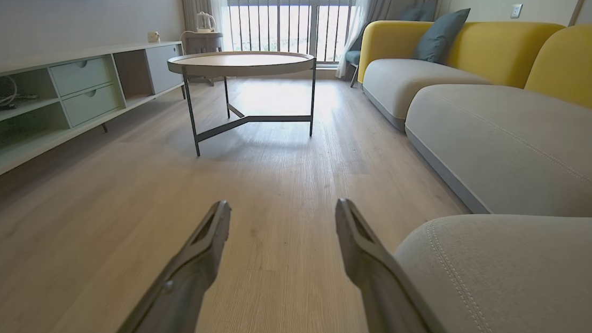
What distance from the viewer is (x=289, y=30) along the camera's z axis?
3395mm

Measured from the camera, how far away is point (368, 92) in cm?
228.3

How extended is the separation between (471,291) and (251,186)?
3.029ft

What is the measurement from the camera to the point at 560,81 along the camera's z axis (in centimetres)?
117.2

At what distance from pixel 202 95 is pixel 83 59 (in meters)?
1.327

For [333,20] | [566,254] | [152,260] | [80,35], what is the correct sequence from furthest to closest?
[333,20] > [80,35] > [152,260] > [566,254]

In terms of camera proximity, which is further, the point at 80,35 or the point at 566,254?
the point at 80,35

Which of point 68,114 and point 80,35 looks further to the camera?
point 80,35

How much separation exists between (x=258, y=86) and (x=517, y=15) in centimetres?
222.0

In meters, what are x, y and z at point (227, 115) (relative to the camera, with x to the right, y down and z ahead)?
(-0.527, -0.390, 1.992)

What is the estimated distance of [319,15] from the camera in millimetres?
3293

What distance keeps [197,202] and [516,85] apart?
174.4cm

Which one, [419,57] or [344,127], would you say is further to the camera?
[419,57]

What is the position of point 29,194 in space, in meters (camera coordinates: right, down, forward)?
(-1.178, 0.126, 1.061)

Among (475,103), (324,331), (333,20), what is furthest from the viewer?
(333,20)

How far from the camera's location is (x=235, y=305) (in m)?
0.654

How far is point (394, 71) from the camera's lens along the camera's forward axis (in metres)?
1.805

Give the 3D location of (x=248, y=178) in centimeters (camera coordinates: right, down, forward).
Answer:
(-21.7, 5.6, 120.0)

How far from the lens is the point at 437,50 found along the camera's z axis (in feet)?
6.820

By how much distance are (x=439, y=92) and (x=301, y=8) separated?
2647 mm

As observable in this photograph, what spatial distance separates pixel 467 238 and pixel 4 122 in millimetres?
1928

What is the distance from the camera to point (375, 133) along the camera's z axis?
1683 mm

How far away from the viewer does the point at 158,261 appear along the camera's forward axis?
0.771 meters
